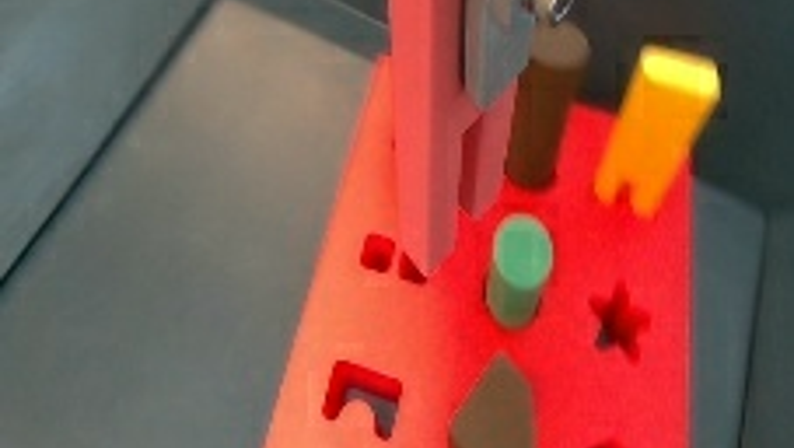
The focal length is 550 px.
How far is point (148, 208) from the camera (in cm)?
41.6
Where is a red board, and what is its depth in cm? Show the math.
Pixel: (613, 400)
Edge pixels: (315, 274), (687, 384)
Size in pixels = sqrt((687 - 315)**2 + (384 - 274)**2) = 388 px
Real size ~ 22.9 cm
Distance = focal length * real size / size in pixels = 550 * 22.9 / 388 = 32.5 cm
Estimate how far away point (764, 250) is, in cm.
40.7
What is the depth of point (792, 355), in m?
0.351
